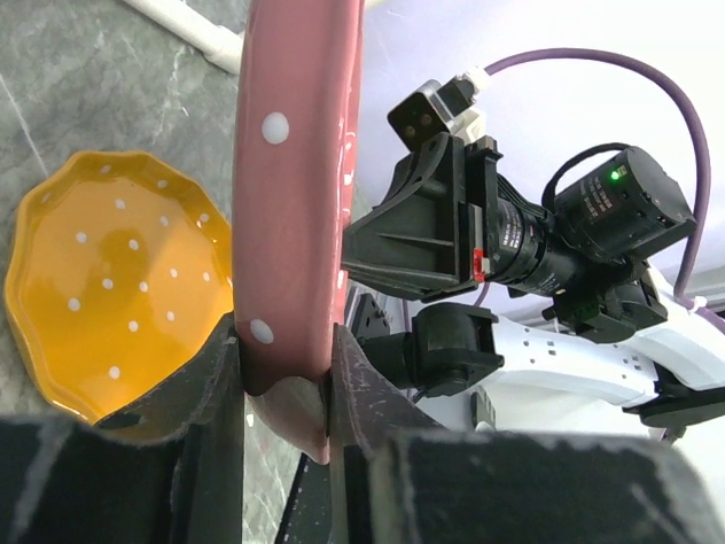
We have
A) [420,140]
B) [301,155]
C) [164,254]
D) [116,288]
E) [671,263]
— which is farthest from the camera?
[671,263]

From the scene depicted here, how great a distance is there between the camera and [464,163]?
0.320 metres

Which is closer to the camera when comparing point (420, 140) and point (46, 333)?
point (46, 333)

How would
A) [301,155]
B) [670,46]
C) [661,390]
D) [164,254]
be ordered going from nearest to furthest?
[301,155] < [164,254] < [661,390] < [670,46]

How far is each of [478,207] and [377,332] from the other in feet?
1.113

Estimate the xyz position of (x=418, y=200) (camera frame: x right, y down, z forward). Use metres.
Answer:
(0.033, -0.044, 0.308)

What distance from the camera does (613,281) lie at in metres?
0.364

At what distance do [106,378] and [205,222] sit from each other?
0.480ft

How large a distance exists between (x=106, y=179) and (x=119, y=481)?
1.051 ft

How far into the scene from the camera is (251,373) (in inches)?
3.86

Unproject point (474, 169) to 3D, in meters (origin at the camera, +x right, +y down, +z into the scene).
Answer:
(0.070, -0.065, 0.320)

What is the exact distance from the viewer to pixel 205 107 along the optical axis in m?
0.441

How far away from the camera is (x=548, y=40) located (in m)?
0.592

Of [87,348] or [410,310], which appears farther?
[410,310]

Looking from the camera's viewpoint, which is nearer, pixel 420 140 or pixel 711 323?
pixel 420 140

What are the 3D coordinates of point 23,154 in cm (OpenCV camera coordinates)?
(-19.7, -6.9, 27.0)

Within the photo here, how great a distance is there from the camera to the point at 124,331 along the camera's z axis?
291 millimetres

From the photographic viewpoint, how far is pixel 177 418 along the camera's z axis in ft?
0.245

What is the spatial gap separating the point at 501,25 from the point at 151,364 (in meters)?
0.535

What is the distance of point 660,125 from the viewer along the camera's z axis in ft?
2.074

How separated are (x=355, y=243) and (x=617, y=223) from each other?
16.3 centimetres

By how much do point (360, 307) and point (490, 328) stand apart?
0.164 m

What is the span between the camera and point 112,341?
28.2 centimetres
